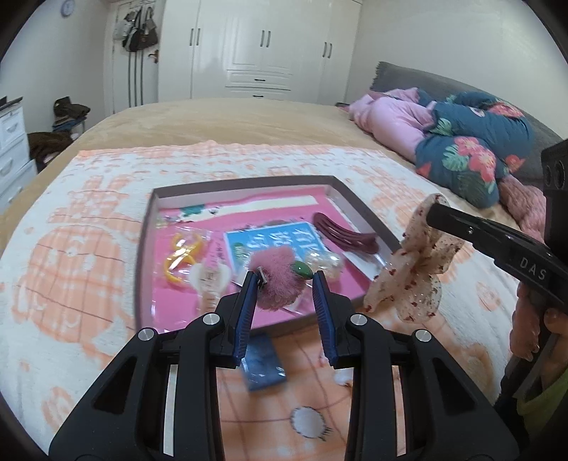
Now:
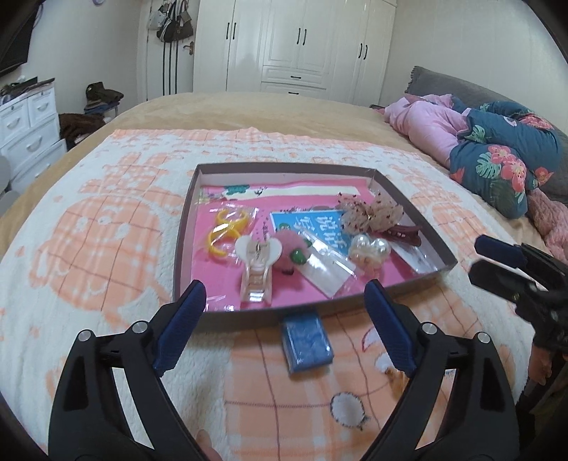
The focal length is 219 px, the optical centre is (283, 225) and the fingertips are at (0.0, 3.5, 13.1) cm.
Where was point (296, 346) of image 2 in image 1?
[250, 368]
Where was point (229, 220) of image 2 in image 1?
[185, 245]
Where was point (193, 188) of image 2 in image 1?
[149, 213]
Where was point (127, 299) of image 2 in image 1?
[99, 330]
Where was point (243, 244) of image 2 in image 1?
[195, 272]
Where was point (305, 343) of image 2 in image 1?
[258, 365]
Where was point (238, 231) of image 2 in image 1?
[193, 256]
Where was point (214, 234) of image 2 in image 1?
[170, 261]
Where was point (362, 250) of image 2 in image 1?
[315, 265]
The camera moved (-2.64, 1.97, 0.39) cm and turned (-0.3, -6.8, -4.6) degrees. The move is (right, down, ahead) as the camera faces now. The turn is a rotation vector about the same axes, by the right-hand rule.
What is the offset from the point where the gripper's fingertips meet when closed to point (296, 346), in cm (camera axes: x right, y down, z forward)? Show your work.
Same point in image 1: (250, 368)
Lens distortion: too large to triangulate
Depth: about 13.6 cm
Right of the camera: about 0.9 cm
Down from the camera: about 8.4 cm
Offset = (right, down, depth) - fingertips = (0.9, 8.4, 13.6) - (0.0, 3.5, 13.1) = (0.9, 4.9, 0.5) cm
Between the fingers? no
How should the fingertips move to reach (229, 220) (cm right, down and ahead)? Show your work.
Same point in image 1: (185, 245)
Lens distortion: too large to triangulate
Depth: about 24.4 cm
Right of the camera = (x - centre x) * depth / focal length = (229 - 283) * 24.4 / 219 = -6.0 cm
Down from the camera = (y - centre y) * depth / focal length = (220 - 225) * 24.4 / 219 = -0.6 cm
Offset = (right, down, depth) - fingertips = (-6.0, -0.6, 24.4) - (0.0, 3.5, 13.1) = (-6.0, -4.1, 11.3) cm
Between the fingers? no
